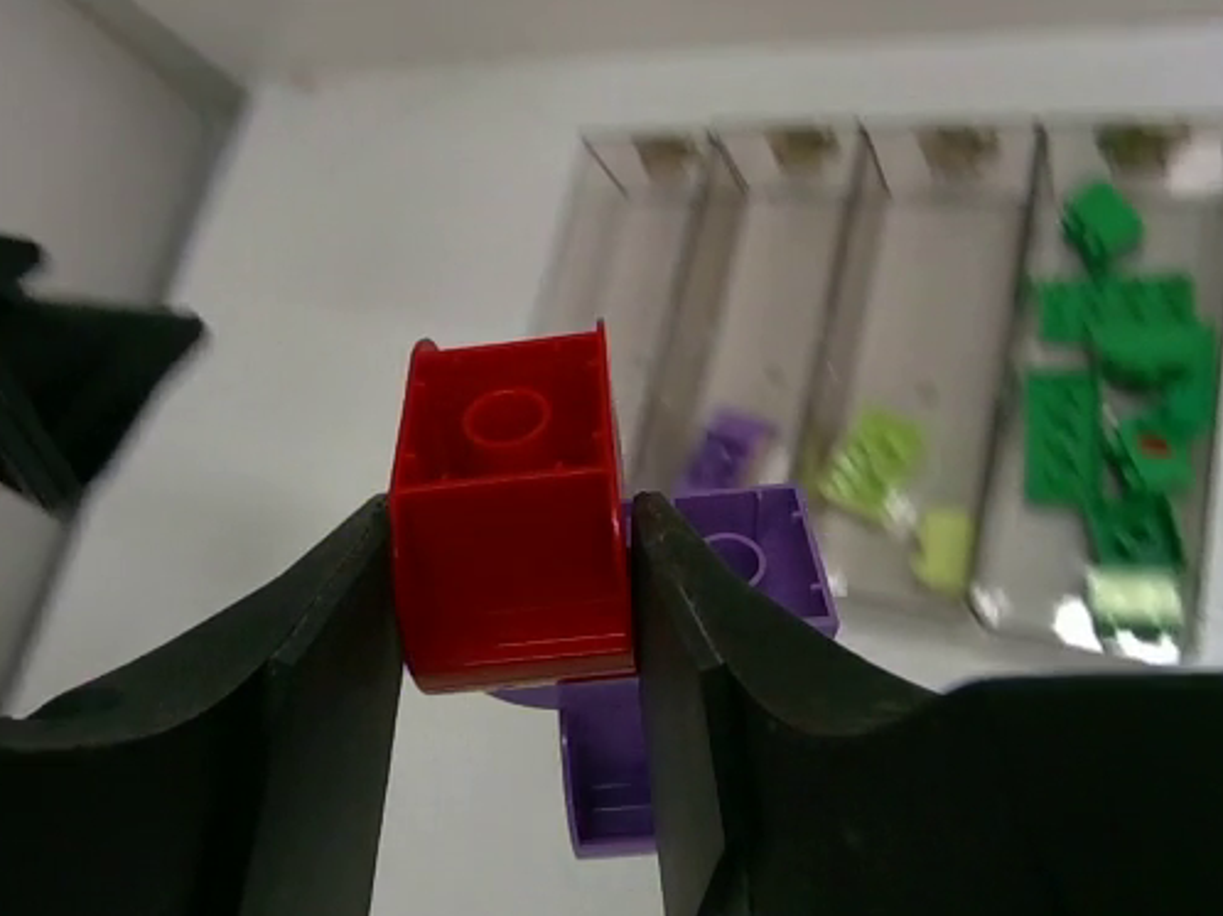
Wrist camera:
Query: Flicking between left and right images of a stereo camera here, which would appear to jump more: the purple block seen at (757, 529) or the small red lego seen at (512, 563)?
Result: the small red lego
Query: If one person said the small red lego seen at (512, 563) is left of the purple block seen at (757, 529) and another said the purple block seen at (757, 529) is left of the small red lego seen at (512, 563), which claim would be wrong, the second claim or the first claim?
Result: the second claim
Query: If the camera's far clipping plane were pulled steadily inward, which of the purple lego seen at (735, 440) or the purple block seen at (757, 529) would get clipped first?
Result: the purple lego
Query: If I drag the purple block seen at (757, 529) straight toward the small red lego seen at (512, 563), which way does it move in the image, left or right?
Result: left
